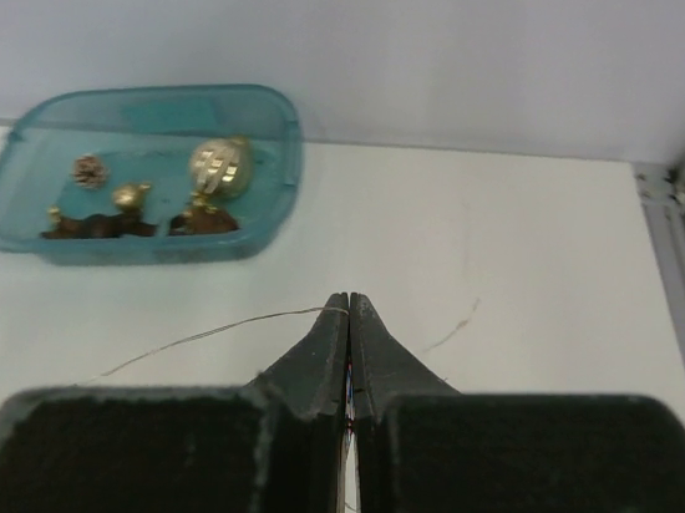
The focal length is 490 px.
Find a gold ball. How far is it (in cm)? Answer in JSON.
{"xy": [221, 166], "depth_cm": 58.6}
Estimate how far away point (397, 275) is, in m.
0.569
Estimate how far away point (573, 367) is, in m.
0.503
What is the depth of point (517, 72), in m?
0.574
